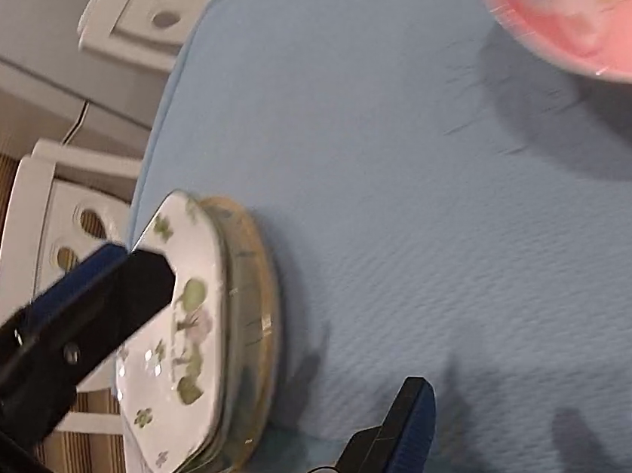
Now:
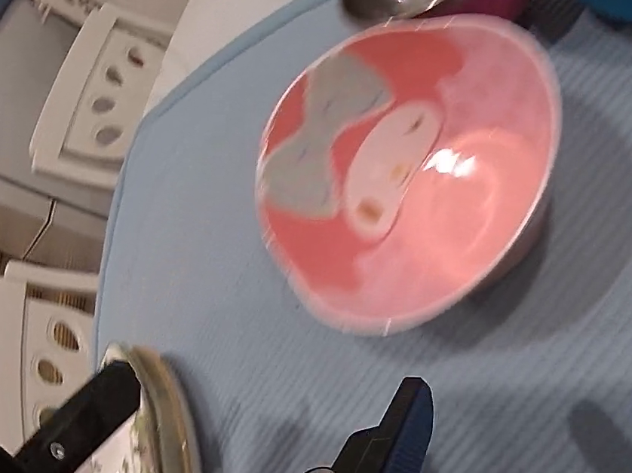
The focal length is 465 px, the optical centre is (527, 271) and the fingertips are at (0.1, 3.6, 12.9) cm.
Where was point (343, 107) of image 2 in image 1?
out of view
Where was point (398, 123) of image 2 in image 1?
out of view
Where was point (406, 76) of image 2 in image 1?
out of view
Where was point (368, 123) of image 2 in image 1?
out of view
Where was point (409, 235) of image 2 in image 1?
[620, 52]
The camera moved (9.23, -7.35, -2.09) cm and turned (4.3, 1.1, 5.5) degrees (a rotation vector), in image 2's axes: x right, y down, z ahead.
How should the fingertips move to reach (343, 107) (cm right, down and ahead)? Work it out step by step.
Same point in image 1: out of view, so can't triangulate
Depth ≈ 21.3 cm
Right of the camera ≈ -9.4 cm
Down from the camera ≈ -8.4 cm
Offset = (right, down, depth) - fingertips = (-9.4, -8.4, 21.3) - (0.1, 3.6, 12.9) = (-9.5, -12.0, 8.4) cm
Is that point where the fingertips would close? no
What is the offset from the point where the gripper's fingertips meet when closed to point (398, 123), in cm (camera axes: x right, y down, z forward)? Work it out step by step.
Same point in image 1: out of view, so can't triangulate
Depth ≈ 22.9 cm
Right of the camera ≈ -6.8 cm
Down from the camera ≈ -7.8 cm
Offset = (right, down, depth) - fingertips = (-6.8, -7.8, 22.9) - (0.1, 3.6, 12.9) = (-6.9, -11.4, 10.0) cm
Is that point where the fingertips would close? no
